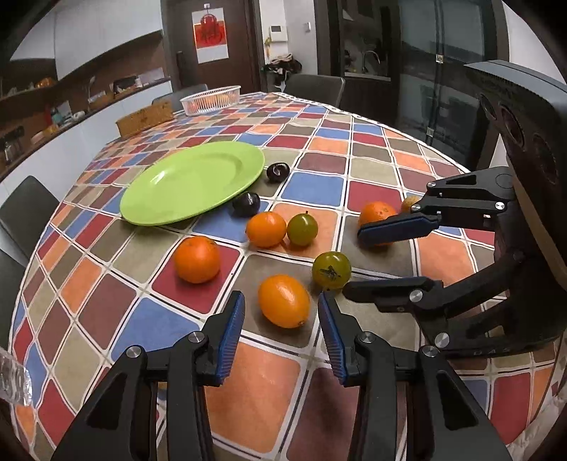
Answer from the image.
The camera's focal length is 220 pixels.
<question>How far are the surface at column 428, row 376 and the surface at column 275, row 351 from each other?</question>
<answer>That's roughly 3.9 inches.</answer>
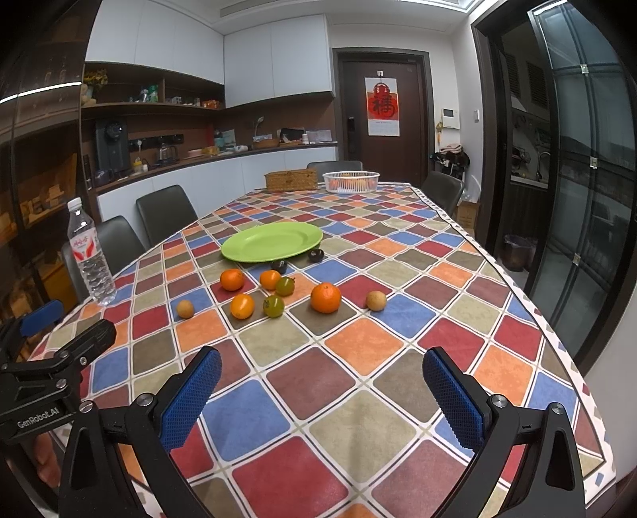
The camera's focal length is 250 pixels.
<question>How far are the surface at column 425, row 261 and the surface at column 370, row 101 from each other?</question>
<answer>That's roughly 93.1 inches.</answer>
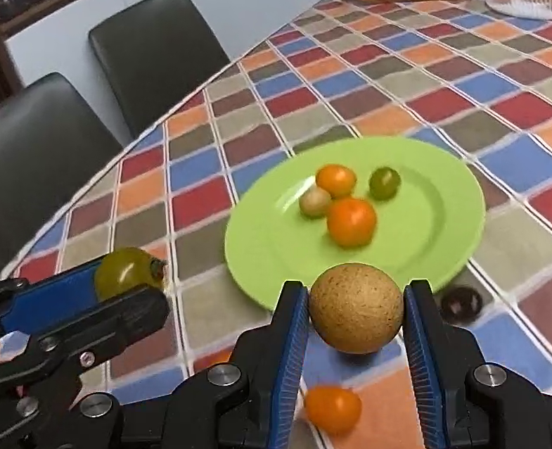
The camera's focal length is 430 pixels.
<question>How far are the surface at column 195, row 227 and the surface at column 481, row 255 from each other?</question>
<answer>That's roughly 10.5 inches.</answer>
